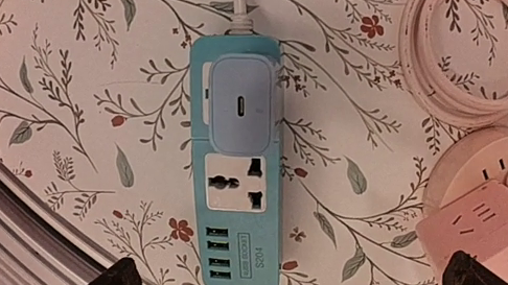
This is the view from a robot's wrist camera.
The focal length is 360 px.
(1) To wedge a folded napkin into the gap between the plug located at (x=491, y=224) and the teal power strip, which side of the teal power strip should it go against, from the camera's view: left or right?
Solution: right
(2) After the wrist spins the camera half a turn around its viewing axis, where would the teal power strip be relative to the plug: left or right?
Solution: right
